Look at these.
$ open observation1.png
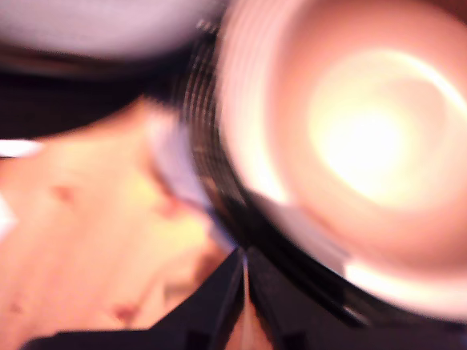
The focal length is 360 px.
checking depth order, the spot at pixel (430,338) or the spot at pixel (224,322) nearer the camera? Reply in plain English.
The nearer one is the spot at pixel (430,338).
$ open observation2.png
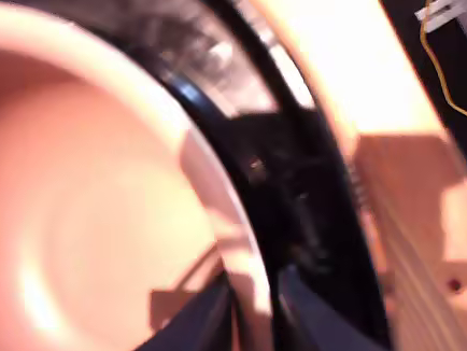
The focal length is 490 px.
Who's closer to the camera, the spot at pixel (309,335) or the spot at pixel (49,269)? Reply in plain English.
I'd say the spot at pixel (309,335).
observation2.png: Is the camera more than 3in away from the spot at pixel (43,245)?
Yes.
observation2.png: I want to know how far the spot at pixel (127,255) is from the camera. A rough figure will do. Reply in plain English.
I'd say 7in.
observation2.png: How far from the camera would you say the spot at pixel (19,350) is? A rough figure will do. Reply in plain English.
I'd say 7in.
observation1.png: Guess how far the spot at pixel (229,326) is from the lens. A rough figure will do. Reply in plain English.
4in, roughly.
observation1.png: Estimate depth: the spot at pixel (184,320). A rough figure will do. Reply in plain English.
3in from the camera.
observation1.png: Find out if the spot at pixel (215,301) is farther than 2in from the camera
Yes.
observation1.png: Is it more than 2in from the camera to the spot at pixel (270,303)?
Yes.
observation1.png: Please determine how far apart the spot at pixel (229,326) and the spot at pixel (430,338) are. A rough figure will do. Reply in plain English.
I get 2in.
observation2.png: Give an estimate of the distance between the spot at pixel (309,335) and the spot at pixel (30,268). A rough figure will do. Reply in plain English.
It's about 5in.
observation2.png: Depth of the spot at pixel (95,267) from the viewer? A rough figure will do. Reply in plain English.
About 7in.
